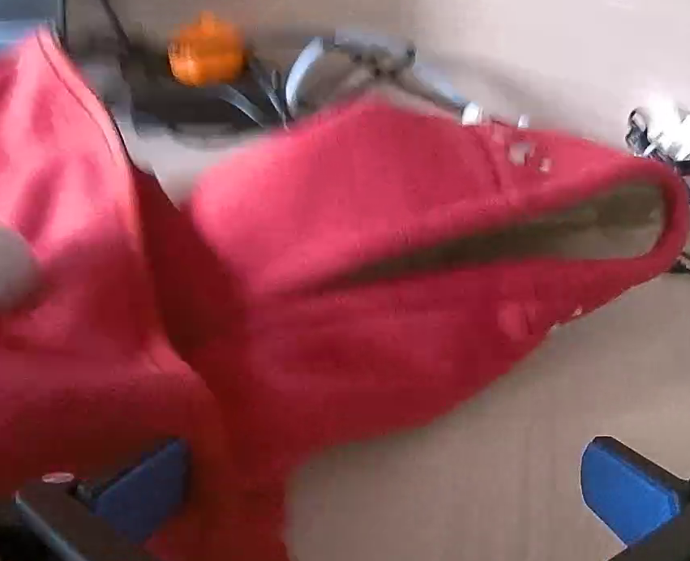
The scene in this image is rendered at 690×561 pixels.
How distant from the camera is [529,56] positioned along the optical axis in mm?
408

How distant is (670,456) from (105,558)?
26.5 centimetres

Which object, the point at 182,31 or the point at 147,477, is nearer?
the point at 147,477

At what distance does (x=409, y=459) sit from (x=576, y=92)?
0.307 meters

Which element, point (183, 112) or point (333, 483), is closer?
point (333, 483)

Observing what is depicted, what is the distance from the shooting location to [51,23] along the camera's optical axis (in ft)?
1.112

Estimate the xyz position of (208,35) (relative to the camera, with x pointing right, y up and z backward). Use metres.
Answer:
(-0.108, 0.192, -0.439)

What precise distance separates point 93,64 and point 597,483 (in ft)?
1.694

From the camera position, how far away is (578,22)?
1.254ft

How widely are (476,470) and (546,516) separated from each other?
1.48 inches

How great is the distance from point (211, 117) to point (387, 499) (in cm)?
31.3

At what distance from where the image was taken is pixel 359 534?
0.225 m

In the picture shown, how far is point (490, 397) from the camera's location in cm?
28.3

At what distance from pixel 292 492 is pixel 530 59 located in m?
0.341

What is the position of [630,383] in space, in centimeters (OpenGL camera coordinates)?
(14.7, -5.3, -28.5)

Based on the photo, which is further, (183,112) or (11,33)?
(183,112)

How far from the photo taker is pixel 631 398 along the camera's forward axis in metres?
0.277

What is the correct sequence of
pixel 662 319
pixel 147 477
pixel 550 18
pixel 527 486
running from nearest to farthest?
pixel 147 477 → pixel 527 486 → pixel 662 319 → pixel 550 18

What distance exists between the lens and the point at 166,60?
0.469 meters

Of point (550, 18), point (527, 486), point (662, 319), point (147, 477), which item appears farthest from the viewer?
point (550, 18)

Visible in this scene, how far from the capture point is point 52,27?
0.340 m

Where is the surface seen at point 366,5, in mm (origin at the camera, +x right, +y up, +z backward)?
(13, 203, -414)

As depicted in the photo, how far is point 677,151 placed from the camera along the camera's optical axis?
0.387m
